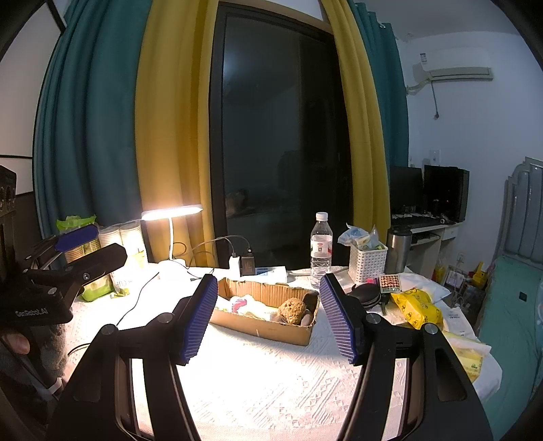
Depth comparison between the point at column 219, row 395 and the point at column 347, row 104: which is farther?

point at column 347, row 104

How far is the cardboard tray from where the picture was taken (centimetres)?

38.4

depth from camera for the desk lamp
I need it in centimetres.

46.6

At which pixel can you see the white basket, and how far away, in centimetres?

column 368, row 263, 56.1 cm

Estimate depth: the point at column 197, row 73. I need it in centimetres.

65.3

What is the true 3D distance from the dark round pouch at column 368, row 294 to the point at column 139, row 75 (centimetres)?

106.2

